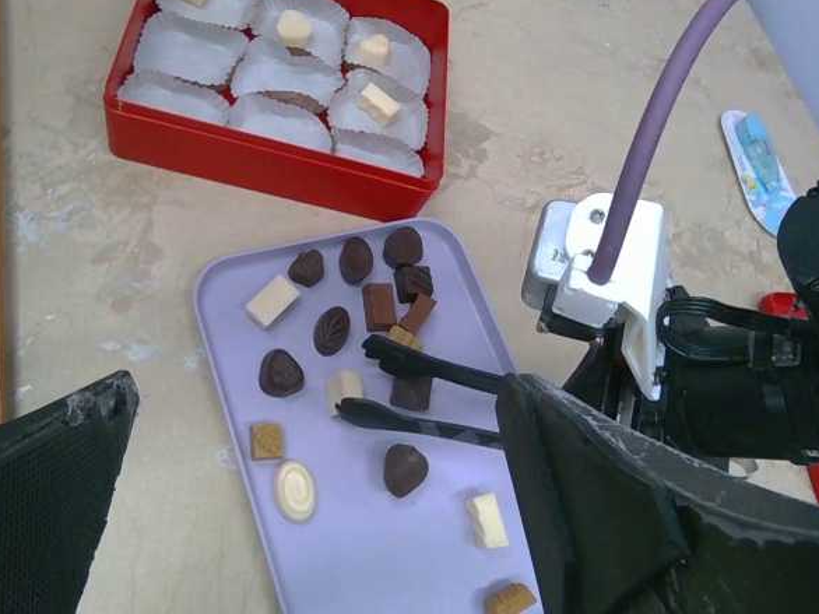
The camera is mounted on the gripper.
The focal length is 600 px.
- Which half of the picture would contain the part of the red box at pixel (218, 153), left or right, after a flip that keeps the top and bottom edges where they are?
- right
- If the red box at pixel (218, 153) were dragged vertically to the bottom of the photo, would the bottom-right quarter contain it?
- no
